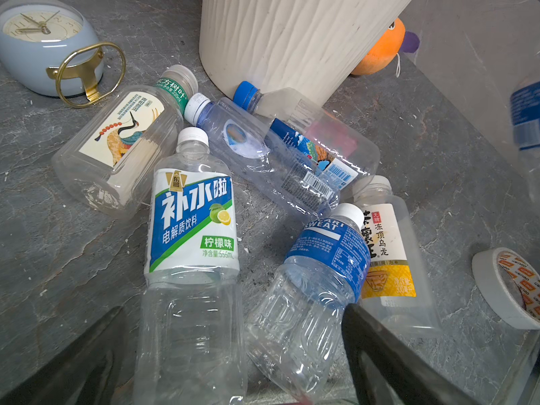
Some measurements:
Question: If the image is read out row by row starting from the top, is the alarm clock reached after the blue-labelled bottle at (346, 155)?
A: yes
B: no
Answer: B: no

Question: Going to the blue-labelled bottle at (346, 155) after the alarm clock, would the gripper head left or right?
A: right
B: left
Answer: A: right

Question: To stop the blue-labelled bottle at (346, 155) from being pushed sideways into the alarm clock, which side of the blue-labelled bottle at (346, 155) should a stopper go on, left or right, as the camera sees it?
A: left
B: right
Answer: A: left

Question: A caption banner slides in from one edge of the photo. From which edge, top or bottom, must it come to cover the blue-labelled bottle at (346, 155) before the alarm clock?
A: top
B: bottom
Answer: B: bottom

